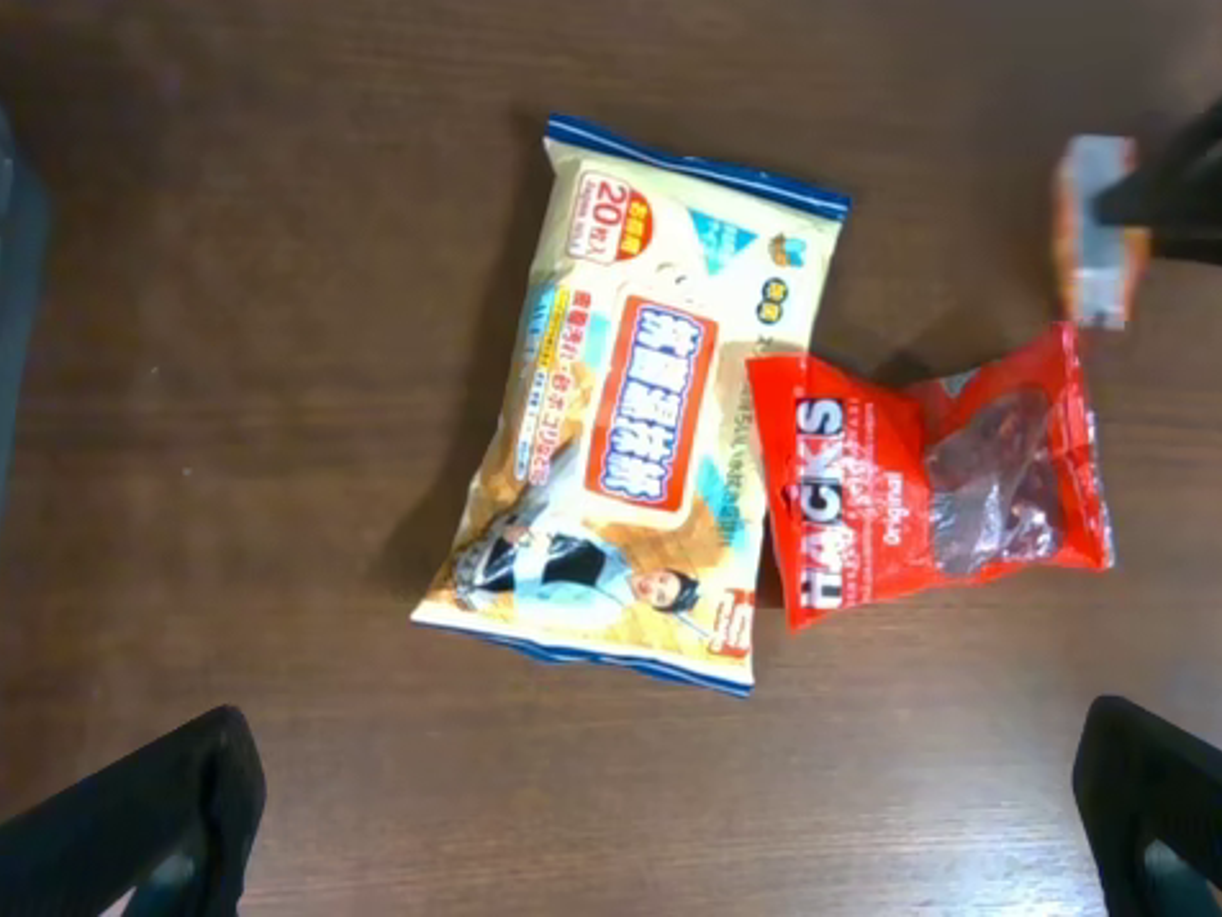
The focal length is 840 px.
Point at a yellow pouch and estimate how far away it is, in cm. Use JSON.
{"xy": [632, 414], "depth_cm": 33.6}
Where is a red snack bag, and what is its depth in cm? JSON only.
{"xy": [930, 494], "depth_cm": 34.3}
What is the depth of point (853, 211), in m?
0.399
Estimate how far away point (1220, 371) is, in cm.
41.2
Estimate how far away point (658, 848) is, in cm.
34.4
